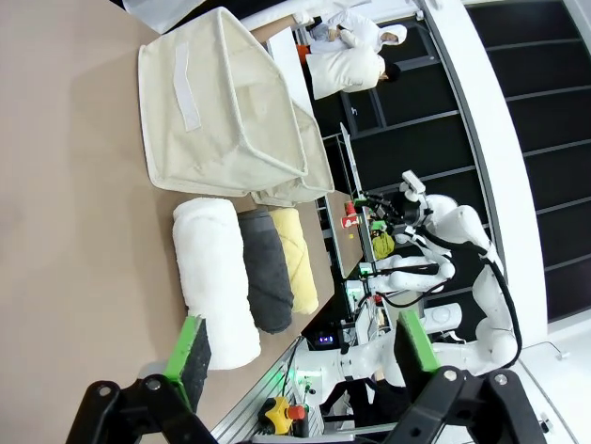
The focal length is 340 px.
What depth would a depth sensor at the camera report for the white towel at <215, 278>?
1.3 feet
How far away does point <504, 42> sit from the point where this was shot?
10.6 feet
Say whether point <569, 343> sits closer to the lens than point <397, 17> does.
Yep
